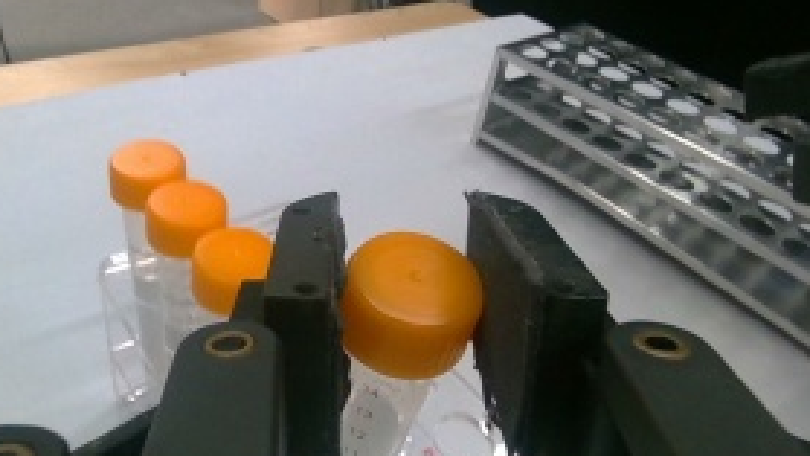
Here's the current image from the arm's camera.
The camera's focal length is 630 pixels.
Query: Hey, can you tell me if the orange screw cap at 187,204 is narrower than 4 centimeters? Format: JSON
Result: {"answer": true}
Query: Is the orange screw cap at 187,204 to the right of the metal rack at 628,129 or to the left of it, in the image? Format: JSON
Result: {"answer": "left"}
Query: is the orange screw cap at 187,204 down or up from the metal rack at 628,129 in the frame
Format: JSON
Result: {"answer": "down"}
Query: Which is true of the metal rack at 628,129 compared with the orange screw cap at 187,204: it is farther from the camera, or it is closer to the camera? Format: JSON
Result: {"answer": "farther"}
